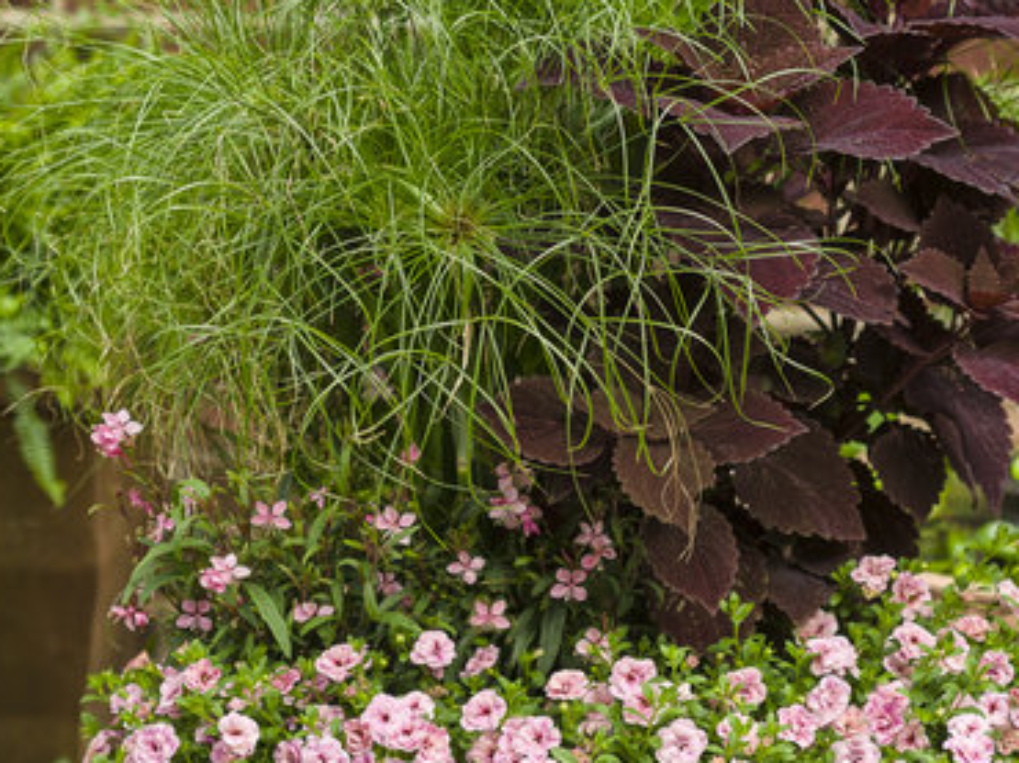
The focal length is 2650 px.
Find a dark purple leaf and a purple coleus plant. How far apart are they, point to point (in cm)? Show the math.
Dark purple leaf: pixel (868, 122), depth ≈ 153.4 cm
Purple coleus plant: pixel (822, 274), depth ≈ 155.0 cm
Gap across the image ≈ 9.0 cm
Depth gap = 155.0 - 153.4 = 1.6 cm
Straight-line distance = √(gap across the image² + depth gap²) = √(9.0² + 1.6²) = 9.1 cm
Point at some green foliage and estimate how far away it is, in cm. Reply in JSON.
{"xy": [386, 119], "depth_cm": 158.0}
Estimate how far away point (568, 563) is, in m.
1.595
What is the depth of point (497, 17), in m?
1.575
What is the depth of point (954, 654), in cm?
160.4
